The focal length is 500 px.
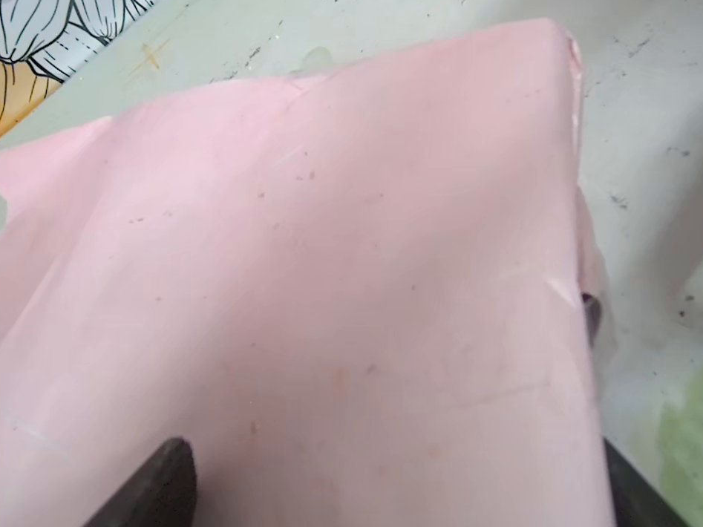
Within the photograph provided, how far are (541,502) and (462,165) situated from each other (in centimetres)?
6.0

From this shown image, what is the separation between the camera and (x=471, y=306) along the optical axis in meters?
0.092

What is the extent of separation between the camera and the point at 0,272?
16.5 centimetres

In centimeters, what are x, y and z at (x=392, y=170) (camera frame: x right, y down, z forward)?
(1.0, -2.1, 11.4)

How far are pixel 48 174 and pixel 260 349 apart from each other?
118mm

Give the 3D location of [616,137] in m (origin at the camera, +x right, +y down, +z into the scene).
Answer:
(0.097, -0.043, 0.172)

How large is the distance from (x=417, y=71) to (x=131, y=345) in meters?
0.094

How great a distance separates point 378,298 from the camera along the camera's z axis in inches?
4.00

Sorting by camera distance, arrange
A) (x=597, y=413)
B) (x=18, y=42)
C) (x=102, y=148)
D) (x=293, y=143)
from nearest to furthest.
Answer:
(x=597, y=413)
(x=293, y=143)
(x=102, y=148)
(x=18, y=42)

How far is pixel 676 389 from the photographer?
0.460 ft

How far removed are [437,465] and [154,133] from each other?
12.5 cm

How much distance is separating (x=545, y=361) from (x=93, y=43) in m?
0.427

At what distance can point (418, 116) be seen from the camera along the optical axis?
0.117 m

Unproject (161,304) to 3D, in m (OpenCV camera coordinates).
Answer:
(-0.046, 0.008, 0.129)

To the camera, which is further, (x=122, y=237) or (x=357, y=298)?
(x=122, y=237)

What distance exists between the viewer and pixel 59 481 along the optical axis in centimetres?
11.9

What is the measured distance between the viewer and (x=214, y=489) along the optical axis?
0.102 m

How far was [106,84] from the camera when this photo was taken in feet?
1.103

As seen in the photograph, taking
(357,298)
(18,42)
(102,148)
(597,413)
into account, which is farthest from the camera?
(18,42)

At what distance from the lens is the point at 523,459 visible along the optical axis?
0.079 m

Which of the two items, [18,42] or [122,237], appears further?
[18,42]

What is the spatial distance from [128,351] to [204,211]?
0.036 meters

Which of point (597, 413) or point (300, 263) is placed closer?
point (597, 413)
